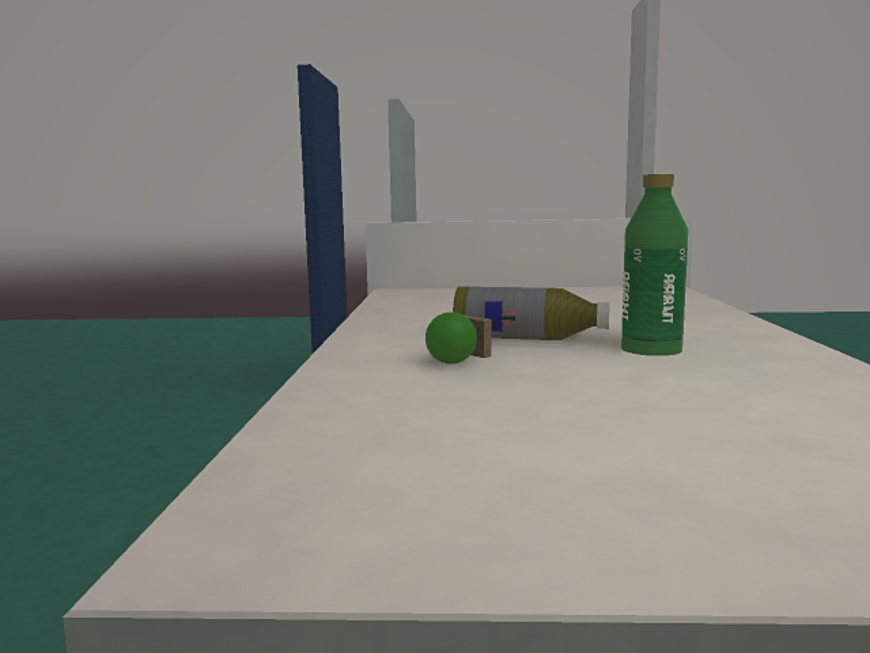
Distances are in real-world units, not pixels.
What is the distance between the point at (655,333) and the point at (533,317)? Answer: 0.132 m
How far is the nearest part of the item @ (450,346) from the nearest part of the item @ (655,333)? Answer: 0.162 m
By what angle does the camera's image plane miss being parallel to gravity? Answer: 11°
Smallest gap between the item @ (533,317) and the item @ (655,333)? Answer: 0.017 m
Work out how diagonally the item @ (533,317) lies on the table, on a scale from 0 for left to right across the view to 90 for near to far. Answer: 15°
